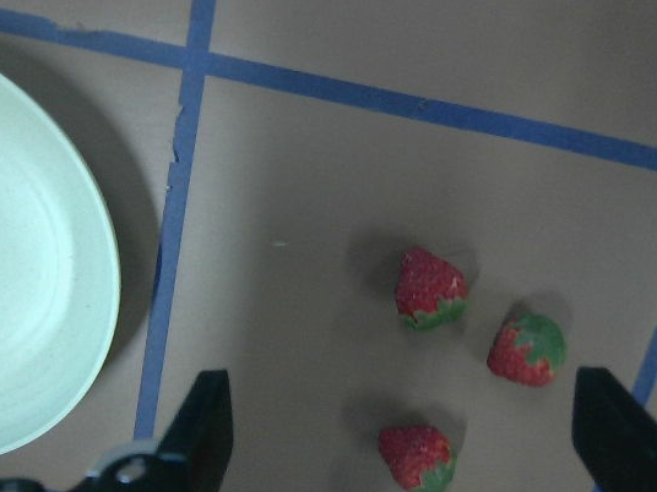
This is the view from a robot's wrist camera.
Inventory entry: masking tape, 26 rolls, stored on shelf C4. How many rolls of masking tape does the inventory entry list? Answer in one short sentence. The entry lists 26 rolls of masking tape.
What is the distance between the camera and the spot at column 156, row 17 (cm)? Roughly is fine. 25
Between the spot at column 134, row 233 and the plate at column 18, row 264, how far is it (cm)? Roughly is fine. 6
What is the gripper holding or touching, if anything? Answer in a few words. Nothing, it is empty.
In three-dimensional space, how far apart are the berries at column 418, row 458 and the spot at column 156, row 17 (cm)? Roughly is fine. 23
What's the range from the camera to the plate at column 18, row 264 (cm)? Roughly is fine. 27
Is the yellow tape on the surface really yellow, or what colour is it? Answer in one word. Blue
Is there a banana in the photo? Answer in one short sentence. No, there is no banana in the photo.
